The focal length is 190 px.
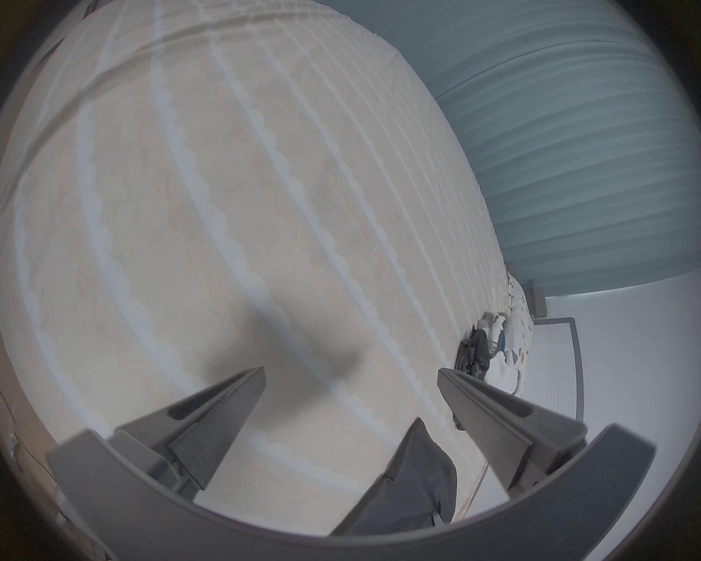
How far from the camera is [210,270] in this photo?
11.0cm

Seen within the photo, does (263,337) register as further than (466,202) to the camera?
No

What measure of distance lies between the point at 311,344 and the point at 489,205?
1.510 meters

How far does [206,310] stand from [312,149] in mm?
182

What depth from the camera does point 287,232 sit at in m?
0.149

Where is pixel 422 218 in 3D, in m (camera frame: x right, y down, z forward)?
(0.123, -0.105, 0.301)

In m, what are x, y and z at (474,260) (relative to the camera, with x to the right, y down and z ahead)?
(0.355, -0.057, 0.481)

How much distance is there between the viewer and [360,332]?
0.185m

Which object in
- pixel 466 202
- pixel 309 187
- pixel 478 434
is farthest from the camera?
pixel 466 202

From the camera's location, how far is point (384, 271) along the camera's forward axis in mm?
218

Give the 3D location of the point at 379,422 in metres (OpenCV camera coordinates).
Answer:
(0.034, 0.163, 0.186)

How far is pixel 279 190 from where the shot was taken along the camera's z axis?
14.8cm

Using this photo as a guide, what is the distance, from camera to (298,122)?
0.166m

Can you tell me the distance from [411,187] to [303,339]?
29.1 cm

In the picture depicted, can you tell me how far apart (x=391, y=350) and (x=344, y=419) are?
0.093 m

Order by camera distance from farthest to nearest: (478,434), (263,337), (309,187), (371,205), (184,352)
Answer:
(371,205) > (309,187) > (263,337) > (184,352) > (478,434)

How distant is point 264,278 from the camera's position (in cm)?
13.3

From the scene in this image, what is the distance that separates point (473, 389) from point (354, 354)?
0.412ft

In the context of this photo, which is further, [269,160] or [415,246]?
[415,246]

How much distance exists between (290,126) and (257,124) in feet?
0.119

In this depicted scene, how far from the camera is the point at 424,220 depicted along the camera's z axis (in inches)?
11.91

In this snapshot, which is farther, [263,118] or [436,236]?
[436,236]

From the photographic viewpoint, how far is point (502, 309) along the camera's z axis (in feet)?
2.296
